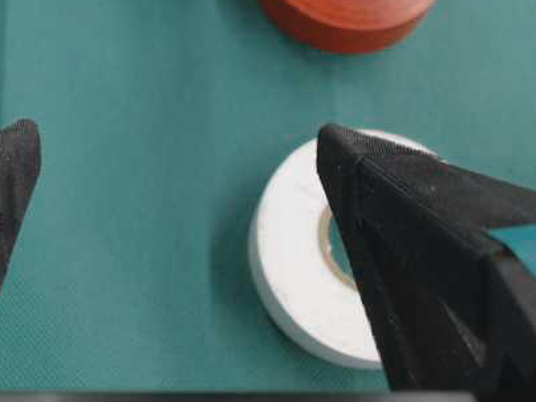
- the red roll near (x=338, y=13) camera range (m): 0.304
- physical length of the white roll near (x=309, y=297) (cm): 6.0
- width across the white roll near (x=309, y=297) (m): 0.025
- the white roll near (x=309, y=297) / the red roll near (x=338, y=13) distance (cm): 10.4
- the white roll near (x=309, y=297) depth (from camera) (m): 0.260
